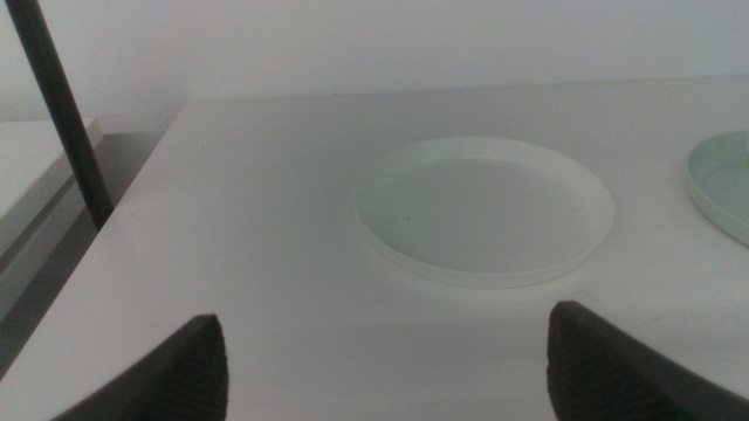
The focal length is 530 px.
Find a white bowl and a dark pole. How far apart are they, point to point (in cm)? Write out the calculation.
White bowl: at (485, 211), depth: about 40.6 cm
Dark pole: at (74, 140), depth: about 41.9 cm
Difference across the image: about 32.6 cm
Depth difference = 41.9 - 40.6 = 1.3 cm
Distance = sqrt(difference across the image^2 + depth difference^2) = sqrt(32.6^2 + 1.3^2) = 32.6 cm
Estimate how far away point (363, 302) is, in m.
0.329
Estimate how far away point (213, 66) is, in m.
0.604
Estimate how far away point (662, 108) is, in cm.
55.9
